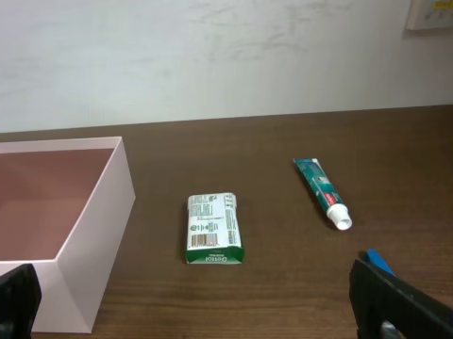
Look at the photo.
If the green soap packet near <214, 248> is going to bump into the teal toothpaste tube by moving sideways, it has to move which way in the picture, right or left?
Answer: right
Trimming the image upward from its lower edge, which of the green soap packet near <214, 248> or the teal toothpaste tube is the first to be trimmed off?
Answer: the green soap packet
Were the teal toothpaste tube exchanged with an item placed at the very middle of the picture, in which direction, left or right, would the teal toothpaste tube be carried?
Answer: left
